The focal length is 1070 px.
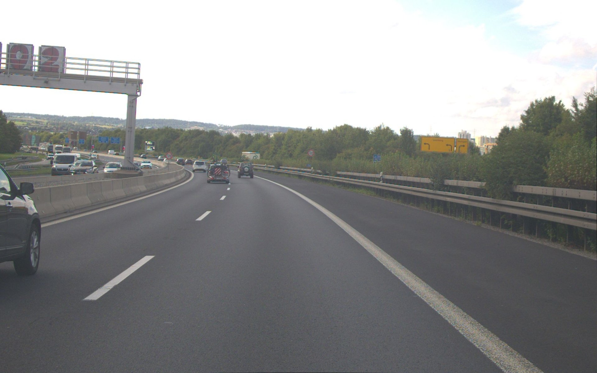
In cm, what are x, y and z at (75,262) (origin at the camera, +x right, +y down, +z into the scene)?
(-342, 123, 1653)

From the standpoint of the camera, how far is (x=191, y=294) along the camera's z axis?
41.4 feet

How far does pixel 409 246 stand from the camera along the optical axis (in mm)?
20669

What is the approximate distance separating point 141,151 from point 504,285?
51.5 meters

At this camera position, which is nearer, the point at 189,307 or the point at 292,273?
the point at 189,307

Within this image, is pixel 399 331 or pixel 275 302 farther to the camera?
pixel 275 302

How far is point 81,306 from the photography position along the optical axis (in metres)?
11.5

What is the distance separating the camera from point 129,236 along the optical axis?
75.1 feet

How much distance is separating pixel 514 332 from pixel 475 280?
4656 mm

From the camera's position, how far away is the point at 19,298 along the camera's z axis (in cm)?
1230

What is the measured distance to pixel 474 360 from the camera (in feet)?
28.1

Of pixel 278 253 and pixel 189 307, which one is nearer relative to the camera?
pixel 189 307

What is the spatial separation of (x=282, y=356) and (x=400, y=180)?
46.8 metres

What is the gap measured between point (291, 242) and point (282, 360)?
13.0m

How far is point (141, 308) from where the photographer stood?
1167cm

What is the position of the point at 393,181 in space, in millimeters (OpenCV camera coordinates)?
(5240, -79, 57543)

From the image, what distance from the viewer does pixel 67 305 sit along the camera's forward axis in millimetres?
11645

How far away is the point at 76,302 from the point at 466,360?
5.17m

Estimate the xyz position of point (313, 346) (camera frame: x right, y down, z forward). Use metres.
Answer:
(0.15, 1.38, 9.09)

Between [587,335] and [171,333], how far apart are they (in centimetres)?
386

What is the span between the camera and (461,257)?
60.3 feet

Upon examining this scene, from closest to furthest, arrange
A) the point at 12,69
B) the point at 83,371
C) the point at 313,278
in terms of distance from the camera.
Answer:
the point at 83,371 < the point at 313,278 < the point at 12,69

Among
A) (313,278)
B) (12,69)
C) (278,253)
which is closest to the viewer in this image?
(313,278)
